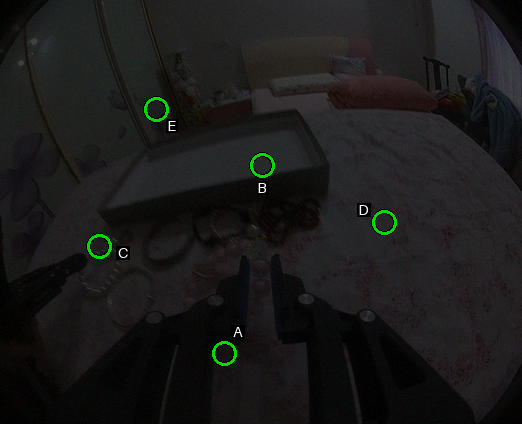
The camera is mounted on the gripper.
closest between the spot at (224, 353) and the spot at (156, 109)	The spot at (224, 353).
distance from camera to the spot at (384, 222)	169 millimetres.
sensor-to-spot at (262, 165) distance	274 millimetres.
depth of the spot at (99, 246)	229 millimetres.
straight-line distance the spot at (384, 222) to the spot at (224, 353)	182 millimetres.
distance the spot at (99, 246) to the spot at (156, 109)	1886 millimetres.
